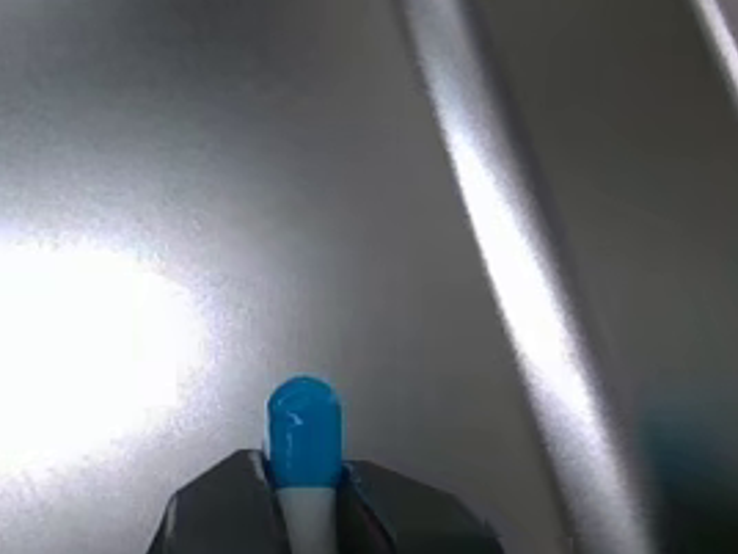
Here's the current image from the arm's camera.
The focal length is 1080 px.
Question: Along the viewing direction, how far away is the blue-white capsule located at (304,434) (cm)?
Answer: 9.7 cm

Question: How far away from the viewer does the spot at pixel (152,552) sit (cm)?
Answer: 8.5 cm

Question: From this vantage point, how far off is the spot at pixel (86,310) (cm)?
Answer: 10.7 cm

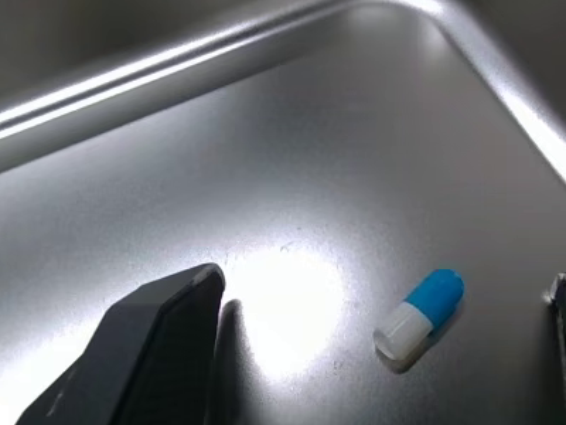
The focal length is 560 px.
Question: Along the viewing direction, how far away is the blue-white capsule located at (419,315) (cm)?
Answer: 9.7 cm

Question: How far away from the viewer does the spot at pixel (111,115) sit (cm)?
Answer: 13.8 cm

Question: From this vantage point, how far off is the spot at pixel (552,326) (cm)?
Answer: 9.7 cm

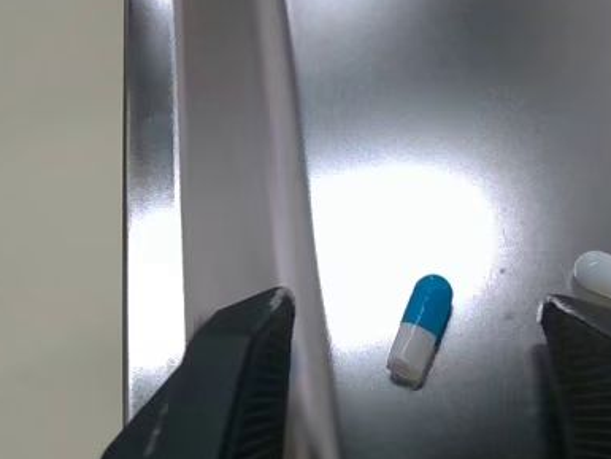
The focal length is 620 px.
Question: Along the viewing direction, how far away is the blue-white capsule located at (419,329) (cm)?
Answer: 10.5 cm

Question: How far away from the viewer does the spot at pixel (240,286) sit (cm)?
Answer: 10.9 cm

Question: From this vantage point, how far off is the spot at pixel (227,111) (cm)?
Answer: 12.6 cm

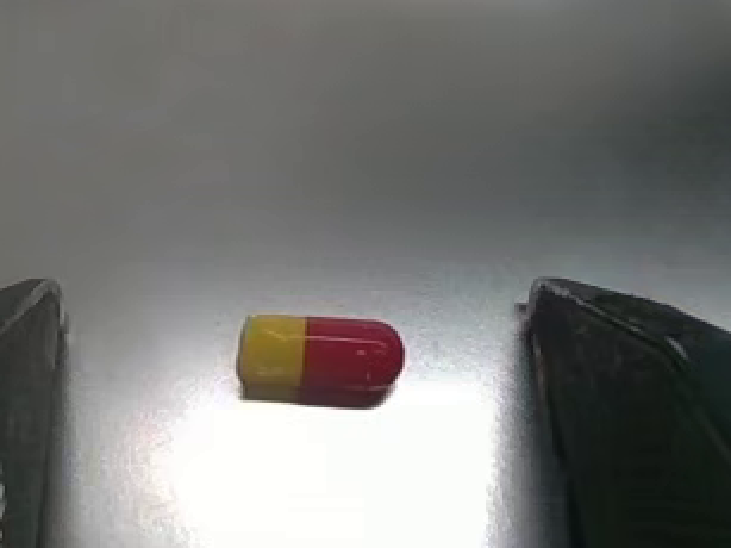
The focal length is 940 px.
Question: Along the viewing direction, how far away is the red-yellow capsule located at (320,358) (cm)?
Answer: 9.7 cm

Question: How far away from the viewer does the spot at pixel (27,1) sit (cm)?
Answer: 12.2 cm

Question: From this vantage point, how far off is the spot at pixel (48,215) (cm)?
Answer: 10.7 cm

